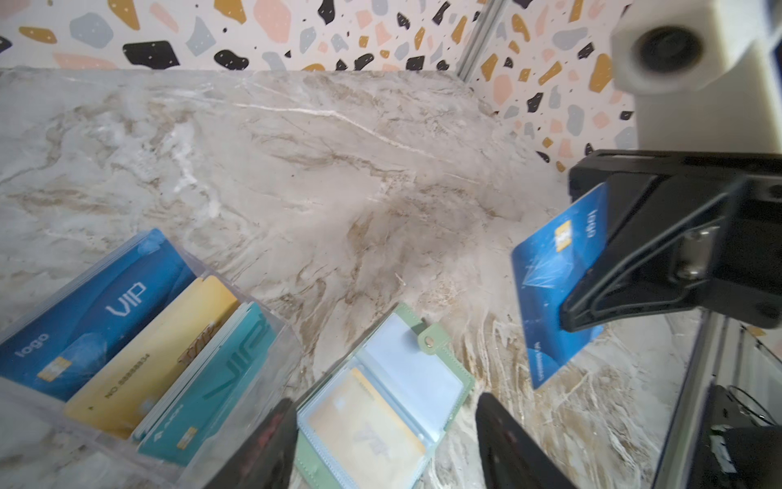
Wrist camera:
Would an arrow drawn from the gripper pointing away from the held blue card seen at 546,275 aim to the left or right?
Answer:
left
Rotating the image by a full turn, which half holds the held blue card seen at 546,275, right or left?
Answer:
right
